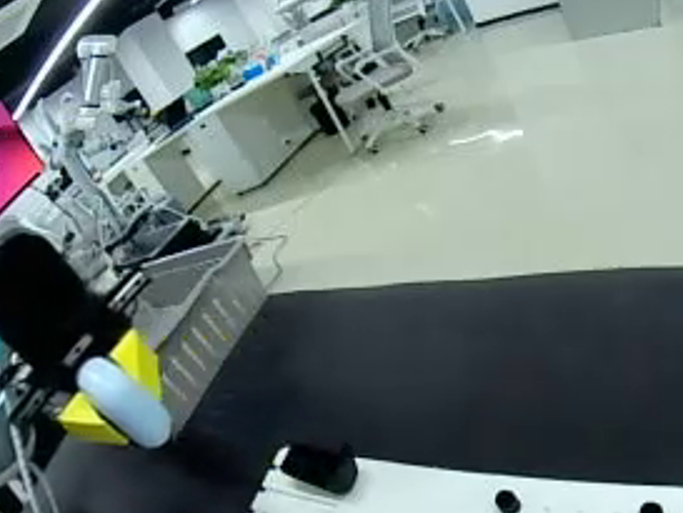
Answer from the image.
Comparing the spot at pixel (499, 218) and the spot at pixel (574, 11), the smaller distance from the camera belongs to the spot at pixel (499, 218).
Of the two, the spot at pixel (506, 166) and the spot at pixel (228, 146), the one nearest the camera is the spot at pixel (506, 166).
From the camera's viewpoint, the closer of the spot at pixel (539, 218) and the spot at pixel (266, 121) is the spot at pixel (539, 218).
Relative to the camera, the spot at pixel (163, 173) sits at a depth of 4.46 m.
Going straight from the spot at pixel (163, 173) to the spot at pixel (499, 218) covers 3.31 m.
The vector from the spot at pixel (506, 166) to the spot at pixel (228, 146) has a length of 2.42 m.
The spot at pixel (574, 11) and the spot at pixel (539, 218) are 2.54 m apart.
